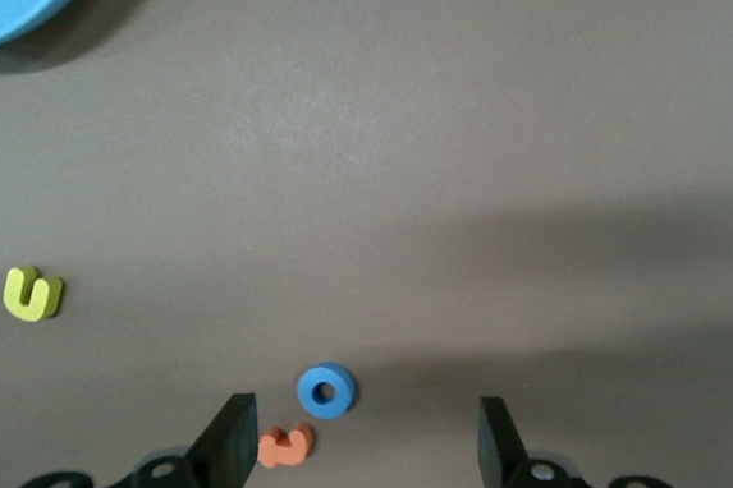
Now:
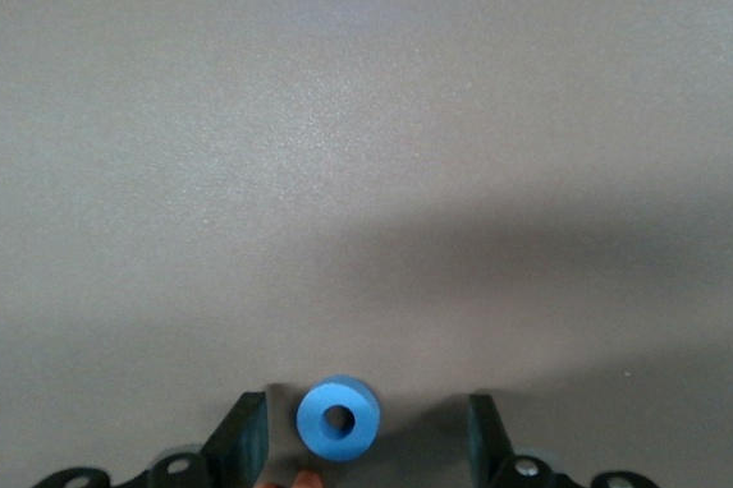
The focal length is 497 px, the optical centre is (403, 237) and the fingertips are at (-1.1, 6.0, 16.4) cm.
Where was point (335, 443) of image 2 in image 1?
[321, 406]
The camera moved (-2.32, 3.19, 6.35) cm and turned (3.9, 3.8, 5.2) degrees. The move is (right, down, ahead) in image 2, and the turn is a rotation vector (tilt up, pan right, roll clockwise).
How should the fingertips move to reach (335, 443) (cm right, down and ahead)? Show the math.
Same point in image 1: (321, 406)
Lens distortion: small
Corrected for the turn = (321, 406) rotated by (-3.9, -3.8, -5.2) degrees = (302, 456)
Parallax in x = 302 − 335 = -33 px
Pixels from centre = 302 − 403 = -101 px
Depth = (focal length × move right − pixels from centre × move ahead) ÷ parallax = (497 × (-2.32) − (-101) × 6.35) ÷ (-33) = (-1153.04 − (-641.35)) ÷ (-33) = -511.69 ÷ (-33) = 15.5 cm
Right of the camera = (x − centre x) × depth ÷ focal length = (335 − 403) × 15.5 ÷ 497 = -2.1 cm
Down from the camera = (y − centre y) × depth ÷ focal length = (443 − 237) × 15.5 ÷ 497 = 6.4 cm
From the fingertips = (right, down, depth) − fingertips = (-2.1, 6.4, 15.5) − (-1.1, 6.0, 16.4) = (-1.0, 0.4, -0.9) cm
Would the fingertips close on that exact spot? yes
